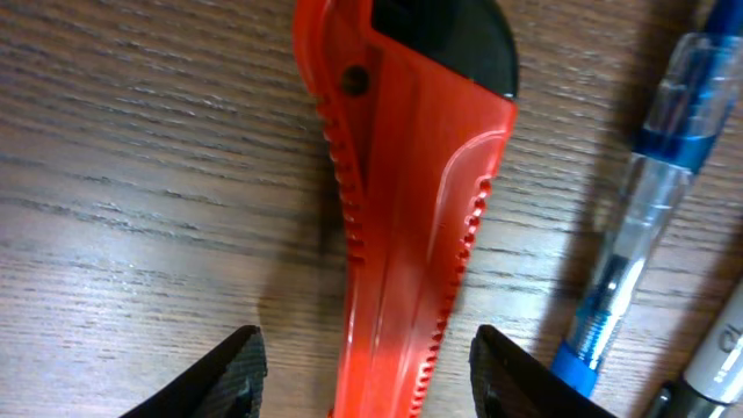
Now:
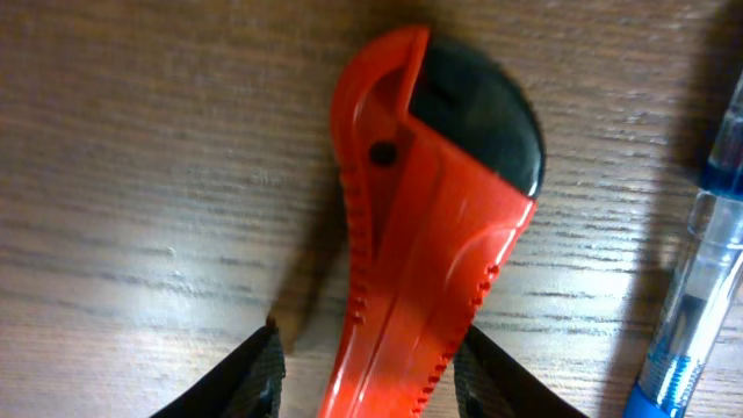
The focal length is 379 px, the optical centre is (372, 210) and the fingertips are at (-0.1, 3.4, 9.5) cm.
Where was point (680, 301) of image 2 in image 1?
[609, 260]
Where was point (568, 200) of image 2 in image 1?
[520, 155]
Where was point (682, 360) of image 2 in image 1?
[605, 315]
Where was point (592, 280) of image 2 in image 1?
[535, 238]
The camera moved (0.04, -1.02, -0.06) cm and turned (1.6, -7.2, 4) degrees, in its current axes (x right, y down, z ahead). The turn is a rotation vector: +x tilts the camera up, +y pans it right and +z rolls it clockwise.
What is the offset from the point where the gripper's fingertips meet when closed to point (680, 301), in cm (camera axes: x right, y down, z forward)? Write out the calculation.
Match in image 1: (609, 260)
Lens distortion: small
With the camera's turn undone = (609, 260) rotated by (-1.6, 7.2, -4) degrees = (686, 256)
Disparity in y = 256 - 301 = -45 px
Pixels from centre = 256 - 210 = 46 px
Depth = (focal length * move down - pixels from centre * move ahead) / disparity = (379 * (-1.02) - 46 * (-0.06)) / (-45) = (-386.58 - (-2.76)) / (-45) = -383.82 / (-45) = 8.5 cm
Right of the camera: about 7.1 cm
Down from the camera: about 2.1 cm
From the fingertips = (right, down, depth) - fingertips = (7.1, 2.1, 8.5) - (-0.1, 3.4, 9.5) = (7.2, -1.3, -1.0) cm
Between the fingers? no
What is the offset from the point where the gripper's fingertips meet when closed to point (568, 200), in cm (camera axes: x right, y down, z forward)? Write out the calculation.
Match in image 1: (520, 155)
Lens distortion: small
With the camera's turn undone = (520, 155) rotated by (-1.6, 7.2, -4) degrees = (573, 150)
Disparity in y = 150 - 200 = -50 px
Pixels from centre = 150 - 210 = -60 px
Depth = (focal length * move down - pixels from centre * move ahead) / disparity = (379 * (-1.02) - (-60) * (-0.06)) / (-50) = (-386.58 - 3.6) / (-50) = -390.18 / (-50) = 7.8 cm
Right of the camera = (x - centre x) * depth / focal length = (568 - 372) * 7.8 / 379 = 4.0 cm
Down from the camera = (y - centre y) * depth / focal length = (200 - 210) * 7.8 / 379 = -0.2 cm
From the fingertips = (right, down, depth) - fingertips = (4.0, -0.2, 7.8) - (-0.1, 3.4, 9.5) = (4.1, -3.6, -1.7) cm
Between the fingers? no
